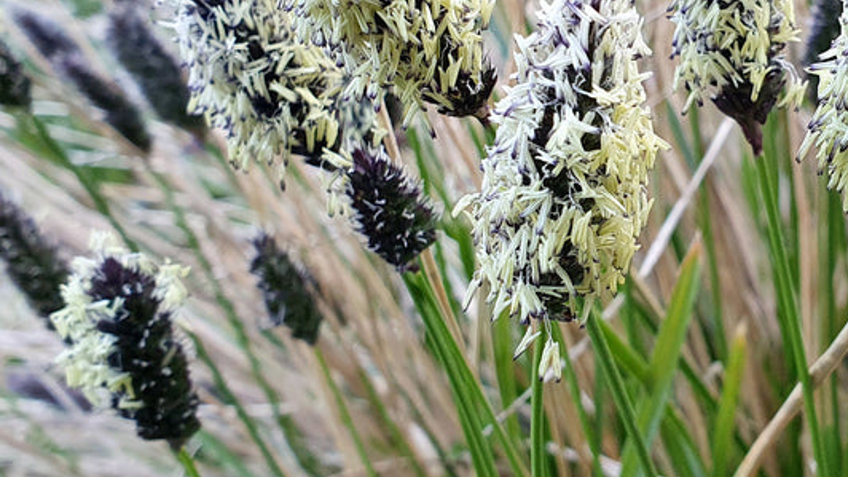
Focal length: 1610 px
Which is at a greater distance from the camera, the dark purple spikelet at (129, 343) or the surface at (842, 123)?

the dark purple spikelet at (129, 343)

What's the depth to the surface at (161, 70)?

~5.9 inches

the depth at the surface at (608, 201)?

~3.5 inches

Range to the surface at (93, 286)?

~4.6 inches

